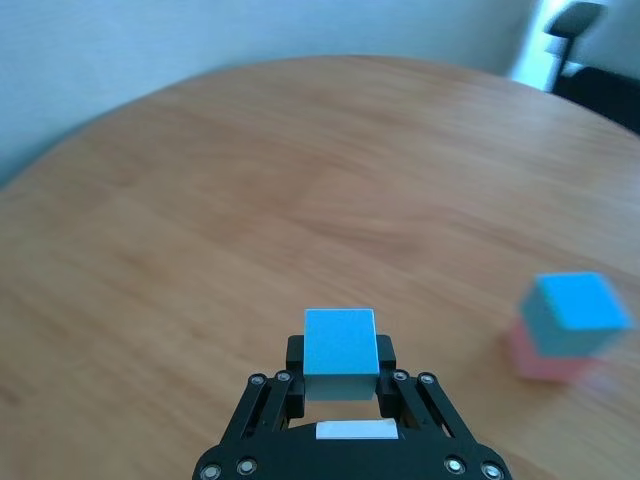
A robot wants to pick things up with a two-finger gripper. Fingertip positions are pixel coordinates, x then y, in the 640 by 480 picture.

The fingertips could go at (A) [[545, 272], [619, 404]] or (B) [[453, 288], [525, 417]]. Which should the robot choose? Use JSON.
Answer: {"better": "A", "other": "misses"}

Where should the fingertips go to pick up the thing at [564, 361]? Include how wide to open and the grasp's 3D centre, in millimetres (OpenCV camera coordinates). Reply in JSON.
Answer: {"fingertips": [[528, 271], [595, 409]], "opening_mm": 79, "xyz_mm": [127, 46, 204]}

